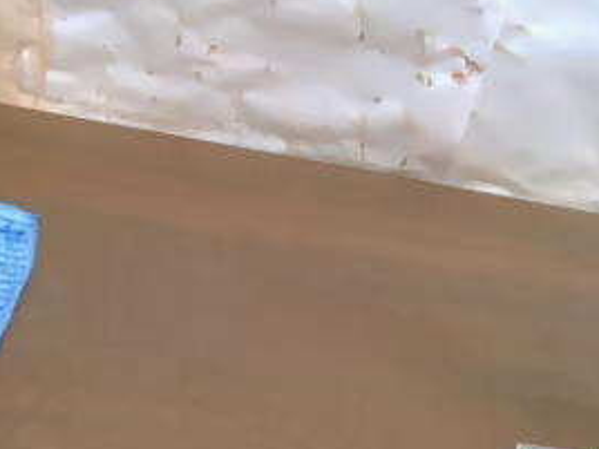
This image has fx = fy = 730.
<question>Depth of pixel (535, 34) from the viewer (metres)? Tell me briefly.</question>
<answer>Pixel (535, 34) is at a depth of 0.614 metres.</answer>
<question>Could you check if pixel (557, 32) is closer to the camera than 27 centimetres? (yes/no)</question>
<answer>no</answer>
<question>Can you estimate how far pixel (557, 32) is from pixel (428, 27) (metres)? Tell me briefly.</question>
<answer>The estimated distance from pixel (557, 32) to pixel (428, 27) is 0.109 metres.</answer>
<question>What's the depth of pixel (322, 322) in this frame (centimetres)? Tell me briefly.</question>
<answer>The z-distance from the camera to pixel (322, 322) is 43.0 centimetres.</answer>
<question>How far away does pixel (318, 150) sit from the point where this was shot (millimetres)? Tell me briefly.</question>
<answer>Pixel (318, 150) appears at a camera distance of 634 millimetres.</answer>
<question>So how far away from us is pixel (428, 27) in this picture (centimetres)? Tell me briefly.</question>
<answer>Pixel (428, 27) has a depth from the camera of 59.8 centimetres.</answer>
